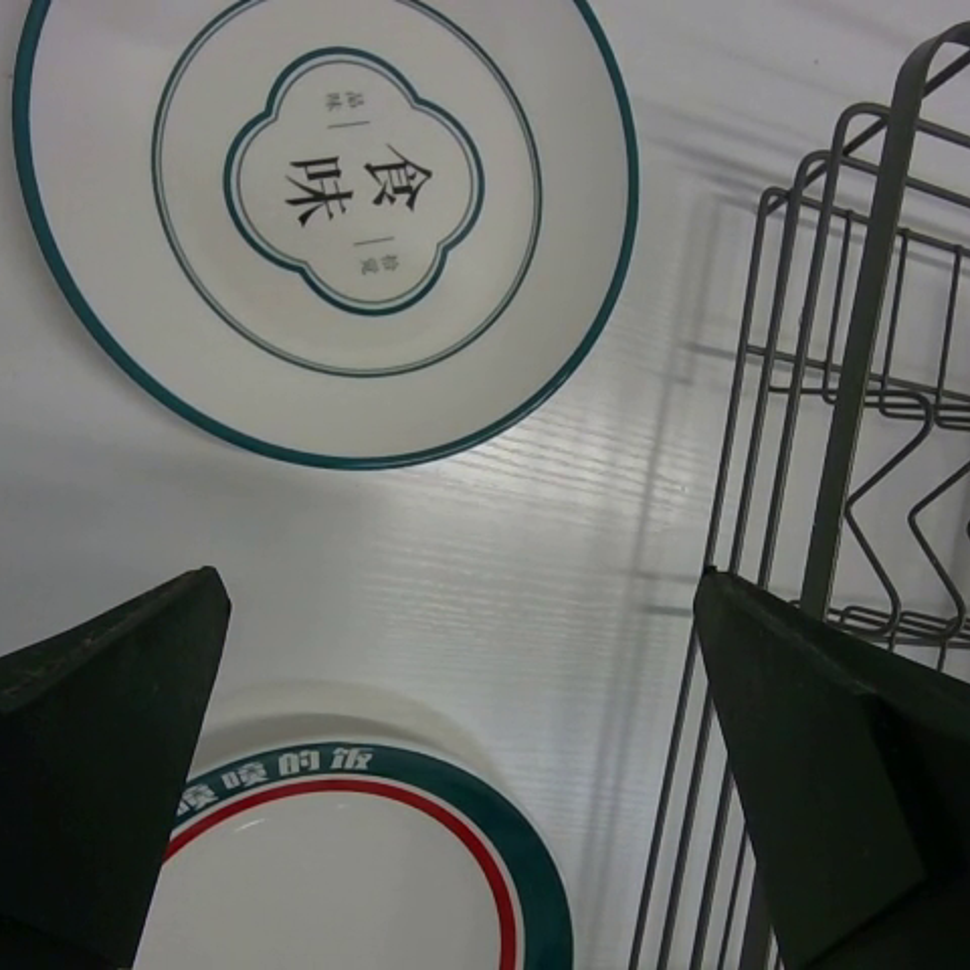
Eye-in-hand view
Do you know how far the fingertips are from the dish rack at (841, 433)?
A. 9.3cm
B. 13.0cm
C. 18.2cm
B. 13.0cm
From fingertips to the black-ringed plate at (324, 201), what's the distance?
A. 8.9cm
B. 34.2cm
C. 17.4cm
C. 17.4cm
